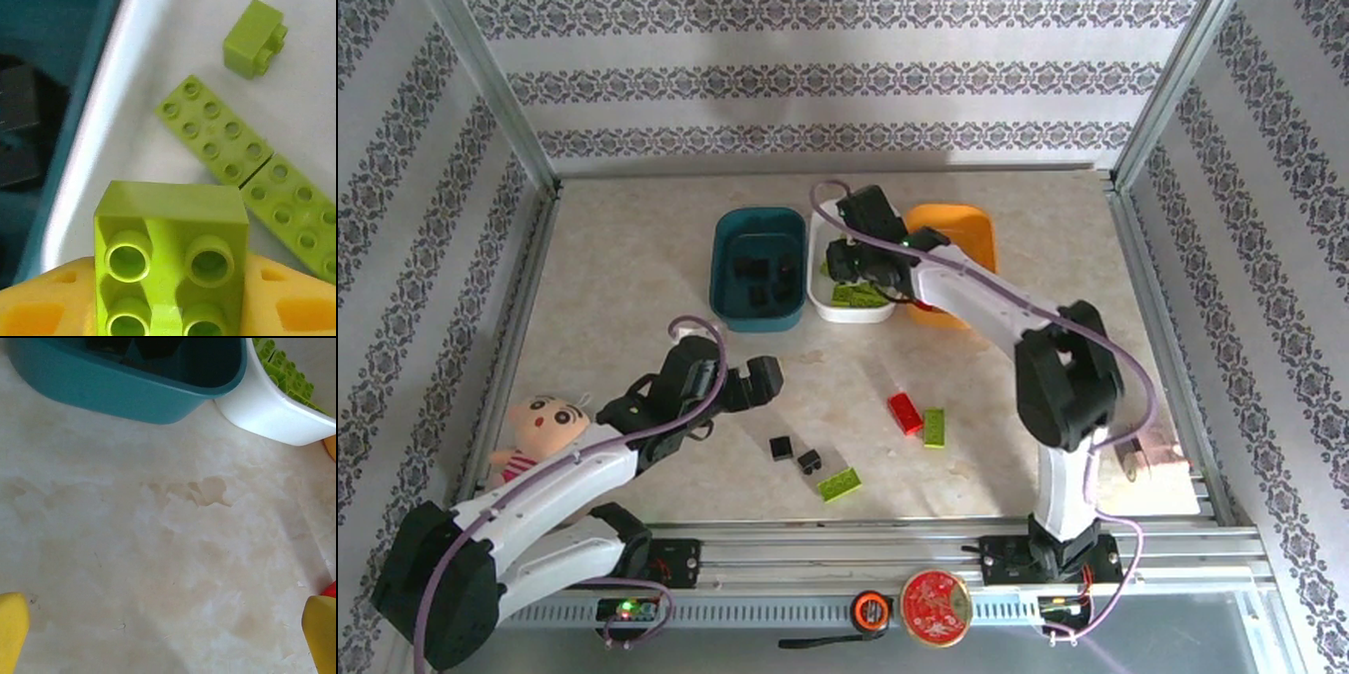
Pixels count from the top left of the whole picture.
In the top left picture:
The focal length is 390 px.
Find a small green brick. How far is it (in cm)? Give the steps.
Pixel: (255, 38)
Endpoints: (234, 71), (277, 10)
Size in the image = sqrt((277 - 234)**2 + (71 - 10)**2) = 75 px
Real size ~ 4.1 cm
Depth = focal length * real size / size in the image = 390 * 4.1 / 75 = 21.3 cm
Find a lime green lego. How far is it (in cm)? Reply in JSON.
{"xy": [171, 267], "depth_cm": 7.4}
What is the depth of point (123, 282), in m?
0.075
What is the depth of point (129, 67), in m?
0.203
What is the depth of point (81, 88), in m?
0.183
